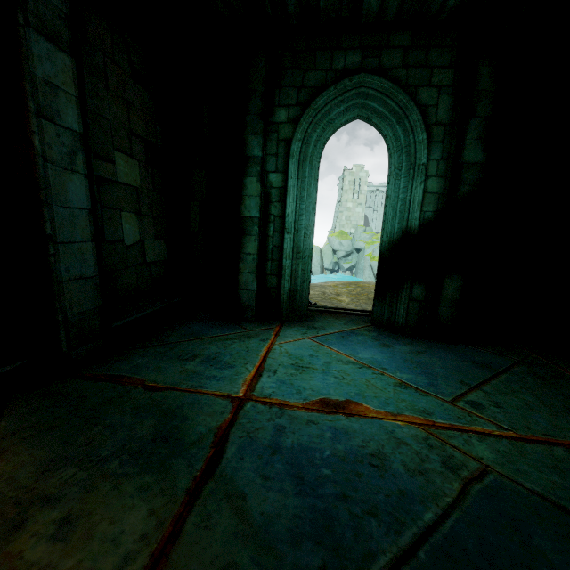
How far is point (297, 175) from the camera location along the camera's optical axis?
5.18 meters

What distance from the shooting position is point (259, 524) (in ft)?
5.39

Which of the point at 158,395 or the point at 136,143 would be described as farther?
the point at 136,143

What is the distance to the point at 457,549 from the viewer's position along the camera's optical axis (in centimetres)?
157

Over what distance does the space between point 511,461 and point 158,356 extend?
148 inches

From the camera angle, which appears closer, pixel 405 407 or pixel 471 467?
pixel 471 467

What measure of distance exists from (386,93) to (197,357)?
515cm

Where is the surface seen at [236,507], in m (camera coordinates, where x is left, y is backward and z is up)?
(0.30, -1.73, -1.35)

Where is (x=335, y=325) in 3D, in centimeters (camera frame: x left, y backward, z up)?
(-98, -553, -79)

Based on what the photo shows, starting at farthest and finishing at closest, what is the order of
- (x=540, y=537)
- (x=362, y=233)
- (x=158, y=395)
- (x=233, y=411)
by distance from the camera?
(x=362, y=233)
(x=158, y=395)
(x=233, y=411)
(x=540, y=537)

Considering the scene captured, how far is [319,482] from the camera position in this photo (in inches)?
76.7

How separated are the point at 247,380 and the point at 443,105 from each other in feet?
17.1

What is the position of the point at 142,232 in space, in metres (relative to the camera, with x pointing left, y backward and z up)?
(2.66, -5.30, 0.97)

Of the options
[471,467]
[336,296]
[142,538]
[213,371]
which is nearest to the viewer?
[142,538]

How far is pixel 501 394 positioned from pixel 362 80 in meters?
5.04

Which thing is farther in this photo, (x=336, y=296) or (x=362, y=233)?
(x=362, y=233)

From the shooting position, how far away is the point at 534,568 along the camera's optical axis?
4.92 ft

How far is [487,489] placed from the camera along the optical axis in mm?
1979

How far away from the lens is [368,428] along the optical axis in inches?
99.9

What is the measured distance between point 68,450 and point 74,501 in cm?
51

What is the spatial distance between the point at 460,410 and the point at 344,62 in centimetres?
537

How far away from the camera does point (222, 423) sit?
249 centimetres

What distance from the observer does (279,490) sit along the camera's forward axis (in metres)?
1.87
